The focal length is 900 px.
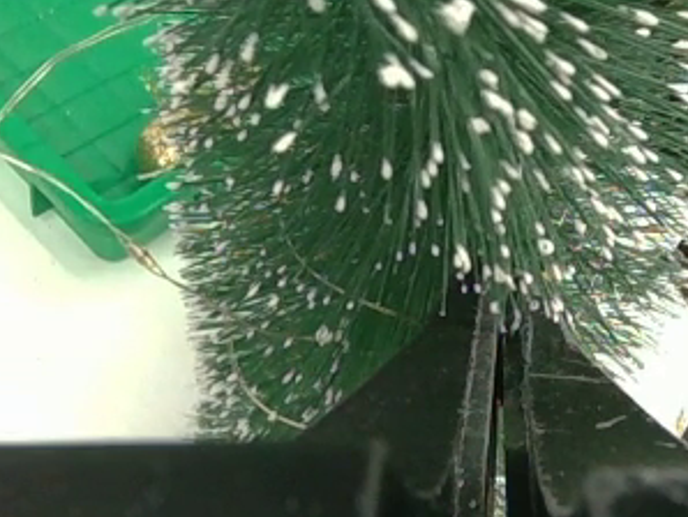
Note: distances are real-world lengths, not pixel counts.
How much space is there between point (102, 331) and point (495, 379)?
12.94 inches

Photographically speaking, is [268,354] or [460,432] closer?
[460,432]

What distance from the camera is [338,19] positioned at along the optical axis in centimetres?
10.6

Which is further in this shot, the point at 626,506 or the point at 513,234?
the point at 513,234

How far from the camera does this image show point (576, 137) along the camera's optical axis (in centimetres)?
10.8

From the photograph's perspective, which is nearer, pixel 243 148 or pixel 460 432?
pixel 460 432

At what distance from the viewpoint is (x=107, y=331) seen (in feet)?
1.337

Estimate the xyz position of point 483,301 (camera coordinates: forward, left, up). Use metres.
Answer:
(0.122, -0.019, -0.006)

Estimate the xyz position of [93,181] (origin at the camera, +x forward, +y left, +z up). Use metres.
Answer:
(0.438, 0.114, 0.037)

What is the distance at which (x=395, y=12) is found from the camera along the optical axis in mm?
91

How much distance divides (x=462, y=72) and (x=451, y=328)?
33 millimetres

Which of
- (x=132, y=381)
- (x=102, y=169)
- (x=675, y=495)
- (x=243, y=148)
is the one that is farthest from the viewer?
(x=102, y=169)

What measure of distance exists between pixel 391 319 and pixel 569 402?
0.047 meters

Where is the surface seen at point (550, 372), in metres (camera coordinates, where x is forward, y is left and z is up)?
(0.096, -0.022, -0.012)

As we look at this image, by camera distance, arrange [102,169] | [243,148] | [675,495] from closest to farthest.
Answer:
[675,495] < [243,148] < [102,169]

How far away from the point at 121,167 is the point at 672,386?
0.972 feet

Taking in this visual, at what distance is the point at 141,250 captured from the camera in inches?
15.56

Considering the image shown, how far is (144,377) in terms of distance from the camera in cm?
40.1

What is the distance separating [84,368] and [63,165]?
85 mm

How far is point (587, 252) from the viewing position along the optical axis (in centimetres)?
12.1

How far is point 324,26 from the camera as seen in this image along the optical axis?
10.9cm

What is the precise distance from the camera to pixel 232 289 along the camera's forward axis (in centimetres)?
15.4
